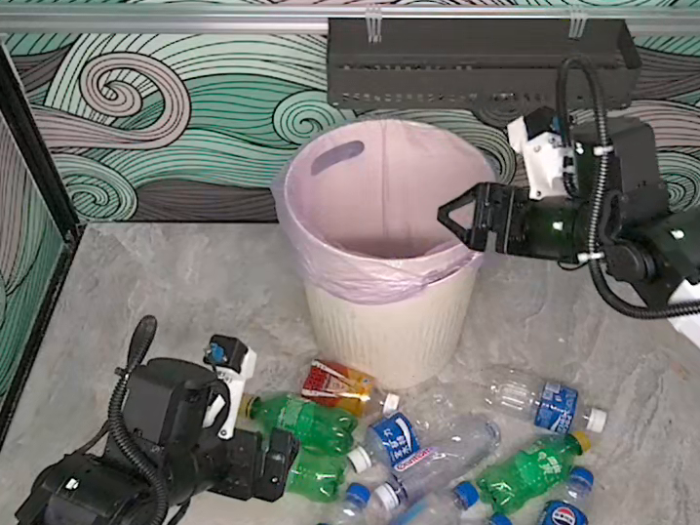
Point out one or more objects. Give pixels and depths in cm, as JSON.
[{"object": "clear Ganten bottle white cap", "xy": [433, 443], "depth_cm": 92.3}, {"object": "cream ribbed waste bin", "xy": [420, 343], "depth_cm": 93.1}]
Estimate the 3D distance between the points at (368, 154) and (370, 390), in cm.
32.5
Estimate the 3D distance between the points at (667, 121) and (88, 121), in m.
0.915
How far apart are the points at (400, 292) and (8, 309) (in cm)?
64.8
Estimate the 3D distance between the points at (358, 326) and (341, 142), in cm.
25.0
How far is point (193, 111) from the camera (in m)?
1.112
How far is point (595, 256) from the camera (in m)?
0.580
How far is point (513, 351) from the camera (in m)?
1.070
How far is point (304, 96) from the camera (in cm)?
108.2
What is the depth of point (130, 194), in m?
1.237
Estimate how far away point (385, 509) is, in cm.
88.9
